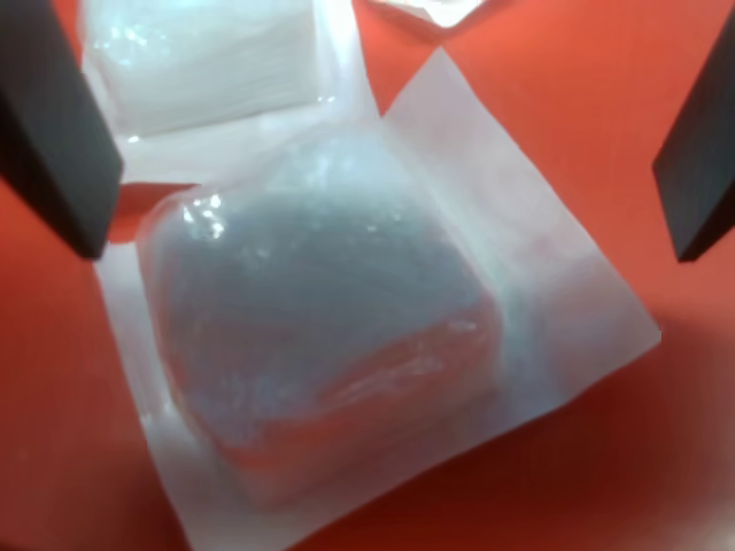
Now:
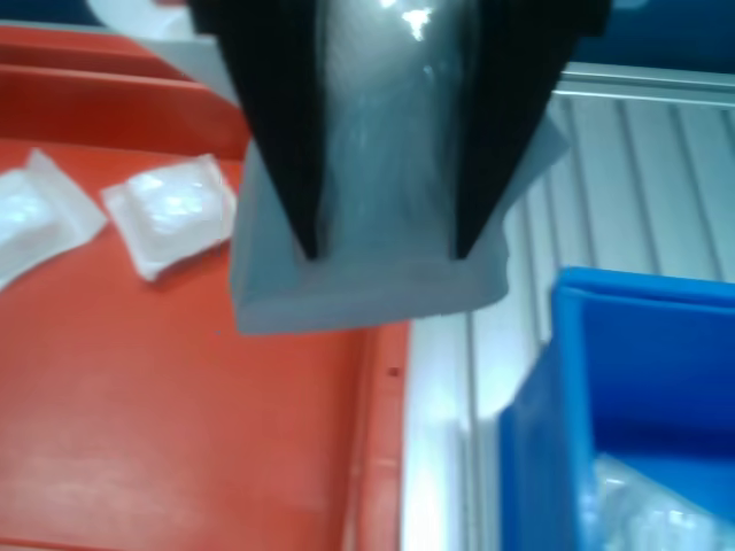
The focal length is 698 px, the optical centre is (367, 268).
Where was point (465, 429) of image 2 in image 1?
out of view
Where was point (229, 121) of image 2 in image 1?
out of view
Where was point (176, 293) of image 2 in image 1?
out of view
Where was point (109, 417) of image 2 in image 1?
out of view
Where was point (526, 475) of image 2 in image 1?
out of view
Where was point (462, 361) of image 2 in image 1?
out of view
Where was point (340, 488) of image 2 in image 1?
out of view
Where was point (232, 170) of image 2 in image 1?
out of view
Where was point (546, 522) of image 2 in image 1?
out of view
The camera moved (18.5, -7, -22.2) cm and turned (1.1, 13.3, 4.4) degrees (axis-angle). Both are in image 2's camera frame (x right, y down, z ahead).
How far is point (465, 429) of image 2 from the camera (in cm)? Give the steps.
In image 1: out of view, so can't triangulate
Estimated depth: about 37.7 cm
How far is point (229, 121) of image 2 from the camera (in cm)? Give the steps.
In image 1: out of view, so can't triangulate
Estimated depth: about 43.7 cm
